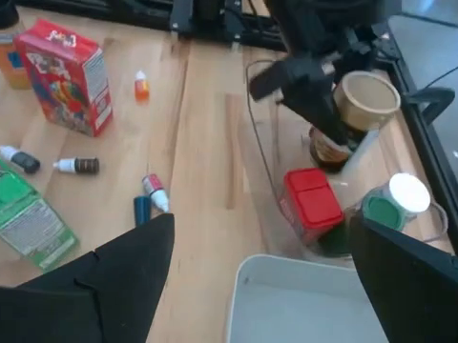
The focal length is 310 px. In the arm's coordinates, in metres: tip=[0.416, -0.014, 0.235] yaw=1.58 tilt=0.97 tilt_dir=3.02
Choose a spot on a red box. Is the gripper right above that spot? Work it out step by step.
Red box: pixel (313, 202)
Spot straight below the gripper: (202, 326)
Error right in the image: about 0.097 m
Error up in the image: about 0.106 m
Image right, in the arm's axes = (cos(yaw), sin(yaw)) = (cos(1.58), sin(1.58)) = (-0.009, 1.000)
Image up, in the arm's axes = (-sin(yaw), cos(yaw)) = (-1.000, -0.009)
Move = error right * image right + error up * image up = 0.097 * (-0.009, 1.000) + 0.106 * (-1.000, -0.009) = (-0.107, 0.096) m
New position = tip + move = (0.416, -0.014) + (-0.107, 0.096) = (0.309, 0.082) m
Distance to move = sqrt((-0.107)^2 + 0.096^2) = 0.144 m
Lined up (within 0.02 m)? 0.144 >= 0.02, so no
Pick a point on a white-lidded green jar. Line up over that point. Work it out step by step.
White-lidded green jar: pixel (409, 191)
Spot straight below the gripper: (202, 326)
Error right in the image: about 0.191 m
Error up in the image: about 0.114 m
Image right, in the arm's axes = (cos(yaw), sin(yaw)) = (cos(1.58), sin(1.58)) = (-0.009, 1.000)
Image up, in the arm's axes = (-sin(yaw), cos(yaw)) = (-1.000, -0.009)
Move = error right * image right + error up * image up = 0.191 * (-0.009, 1.000) + 0.114 * (-1.000, -0.009) = (-0.116, 0.190) m
New position = tip + move = (0.416, -0.014) + (-0.116, 0.190) = (0.300, 0.176) m
Distance to move = sqrt((-0.116)^2 + 0.190^2) = 0.223 m
Lined up before moving (within 0.02 m)? 0.223 >= 0.02, so no
